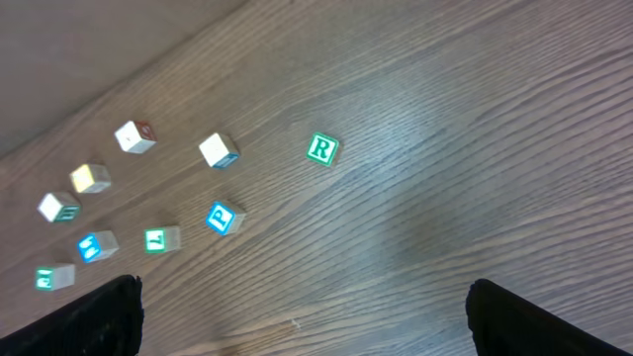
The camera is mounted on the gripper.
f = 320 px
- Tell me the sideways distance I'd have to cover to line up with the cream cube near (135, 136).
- Probably 22.8 cm left.
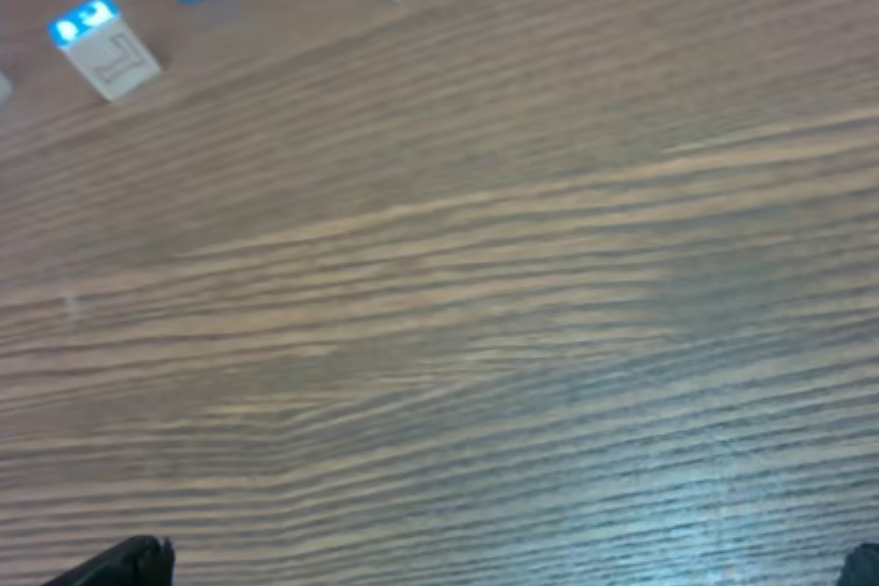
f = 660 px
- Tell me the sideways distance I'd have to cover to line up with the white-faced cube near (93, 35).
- Probably 19.4 cm left.
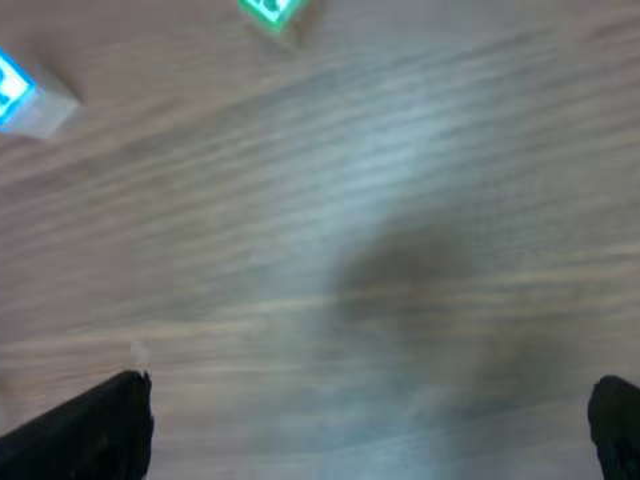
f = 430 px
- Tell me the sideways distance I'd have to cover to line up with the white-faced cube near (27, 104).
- Probably 17.5 cm left.
